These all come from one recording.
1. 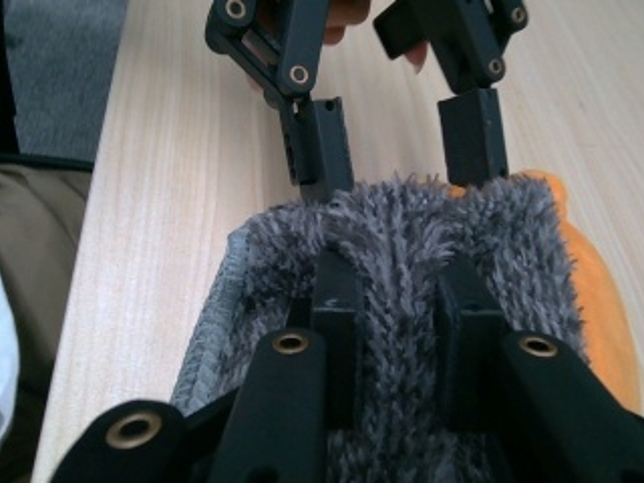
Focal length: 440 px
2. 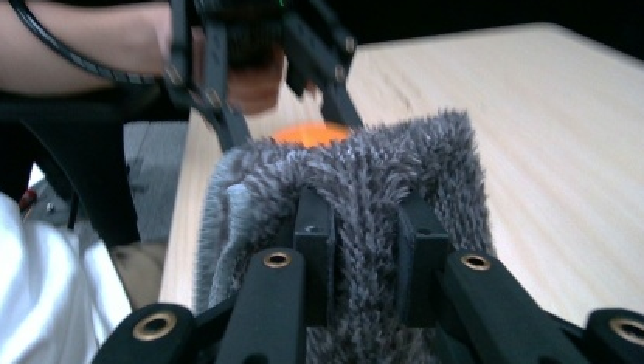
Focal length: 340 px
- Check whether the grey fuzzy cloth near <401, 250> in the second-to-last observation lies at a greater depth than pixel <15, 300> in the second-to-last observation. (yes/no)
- no
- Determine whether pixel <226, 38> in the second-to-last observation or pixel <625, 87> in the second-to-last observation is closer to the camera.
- pixel <226, 38> in the second-to-last observation
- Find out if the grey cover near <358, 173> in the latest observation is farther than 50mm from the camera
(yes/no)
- yes
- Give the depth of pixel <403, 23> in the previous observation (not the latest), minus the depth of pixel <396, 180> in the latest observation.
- 88mm
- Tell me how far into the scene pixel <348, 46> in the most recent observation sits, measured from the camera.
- 188mm
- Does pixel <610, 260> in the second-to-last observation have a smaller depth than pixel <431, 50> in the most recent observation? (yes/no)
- yes
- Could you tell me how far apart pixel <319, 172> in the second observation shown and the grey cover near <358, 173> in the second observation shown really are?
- 10mm
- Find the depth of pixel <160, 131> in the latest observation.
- 1647mm
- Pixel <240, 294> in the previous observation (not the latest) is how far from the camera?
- 85mm
